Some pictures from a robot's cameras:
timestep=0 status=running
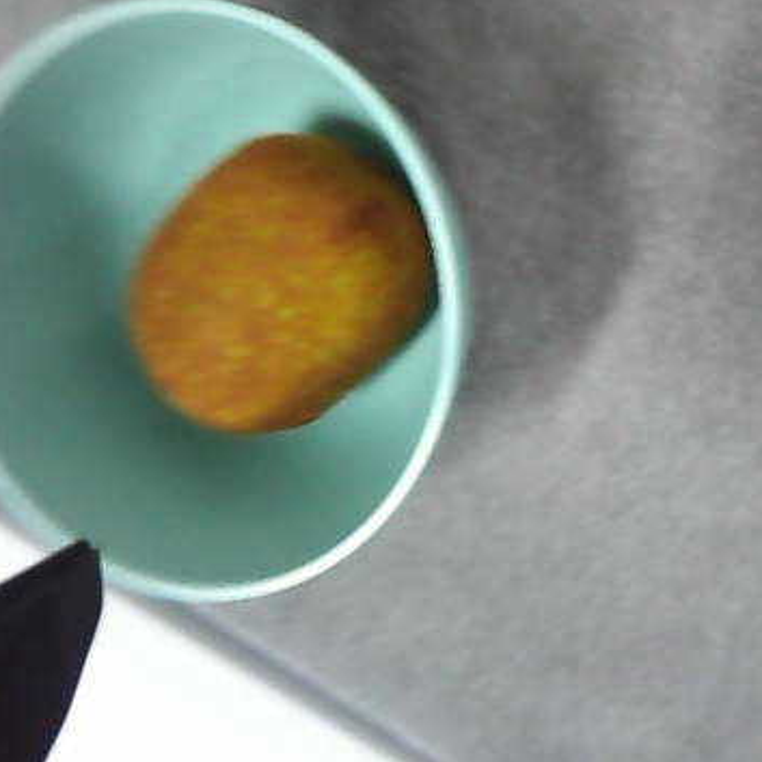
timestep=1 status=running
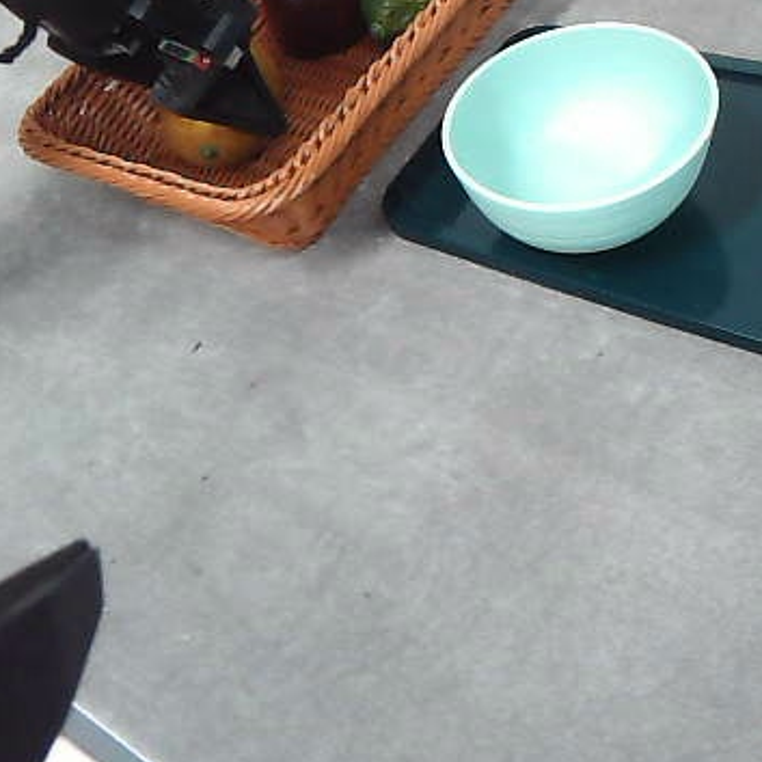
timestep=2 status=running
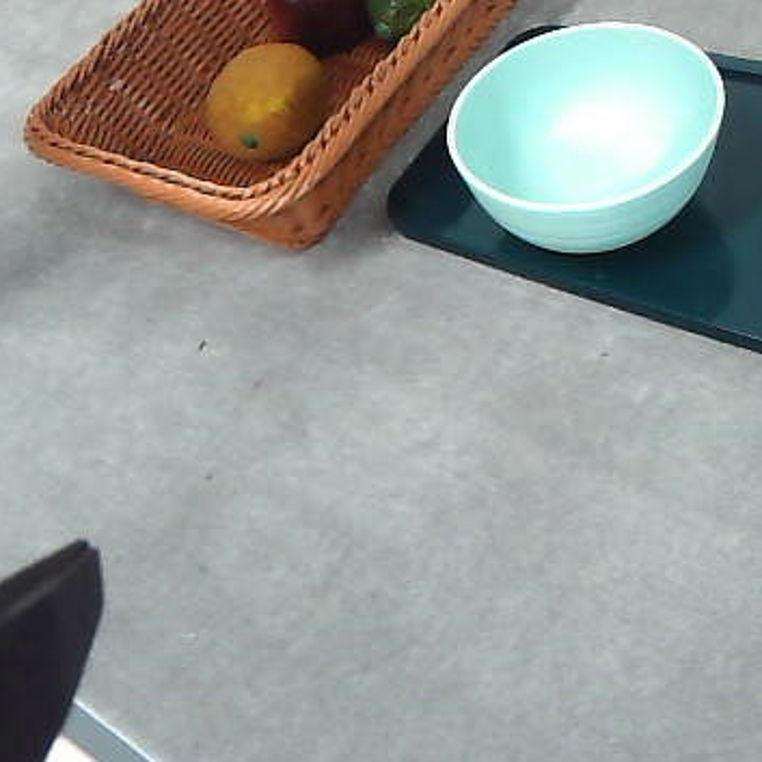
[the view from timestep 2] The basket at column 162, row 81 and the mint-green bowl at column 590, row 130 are twenty-six centimetres apart.
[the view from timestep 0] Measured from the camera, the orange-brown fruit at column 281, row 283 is twenty centimetres away.
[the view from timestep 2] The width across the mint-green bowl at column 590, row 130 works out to twelve centimetres.
